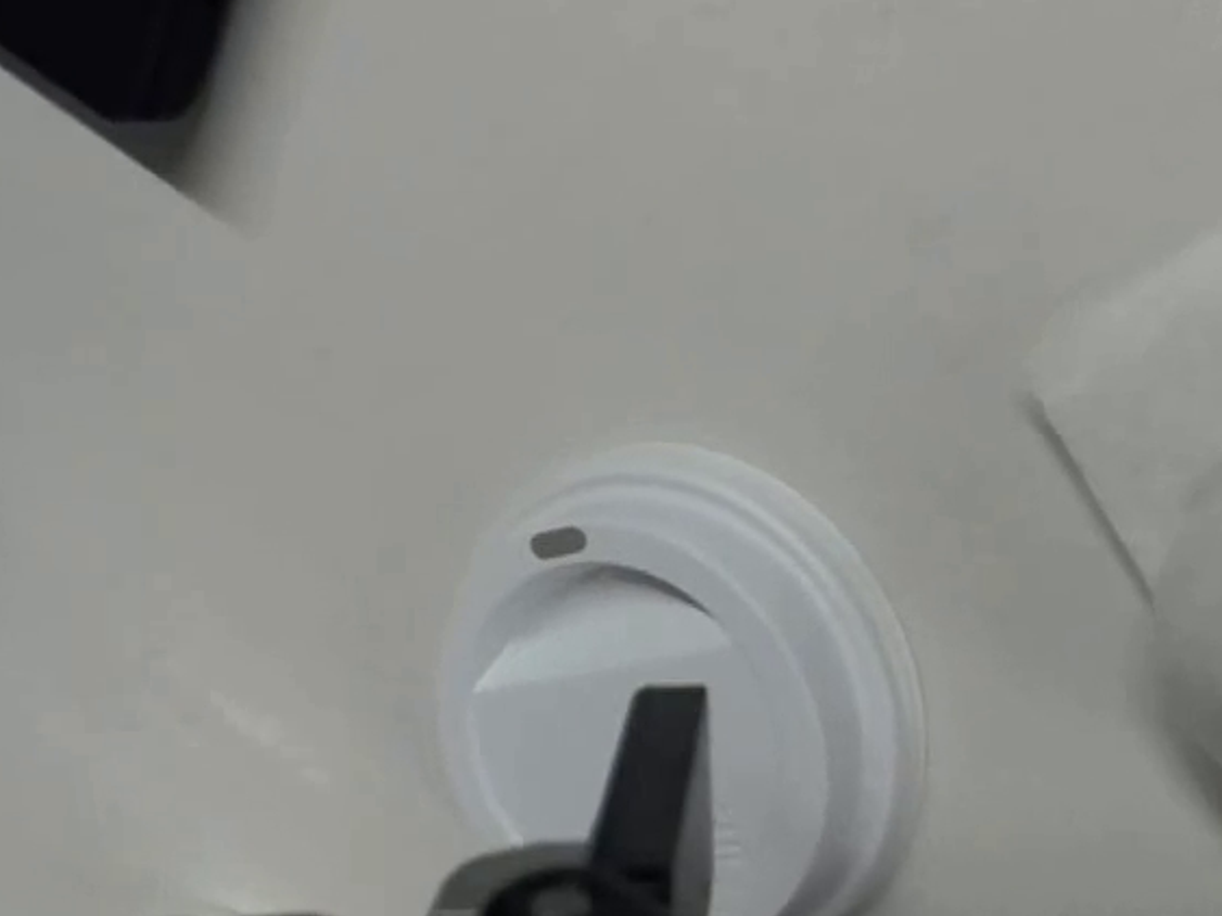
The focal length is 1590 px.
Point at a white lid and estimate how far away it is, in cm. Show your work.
Position in the image: (667, 571)
Edges: (468, 582), (918, 791)
Apparent span = sqrt((918 - 468)**2 + (791 - 582)**2) = 496 px
Real span ~ 8.3 cm
Distance from the camera = focal length * real span / apparent span = 1590 * 8.3 / 496 = 26.6 cm
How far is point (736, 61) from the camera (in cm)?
24.6
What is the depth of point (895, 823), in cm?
26.1
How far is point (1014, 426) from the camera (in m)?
0.24
